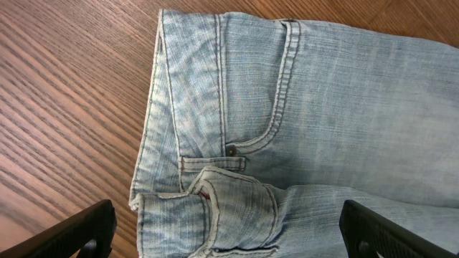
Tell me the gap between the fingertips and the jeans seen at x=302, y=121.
5.0 in
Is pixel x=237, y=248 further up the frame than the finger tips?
no
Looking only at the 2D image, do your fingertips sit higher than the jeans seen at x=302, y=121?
no
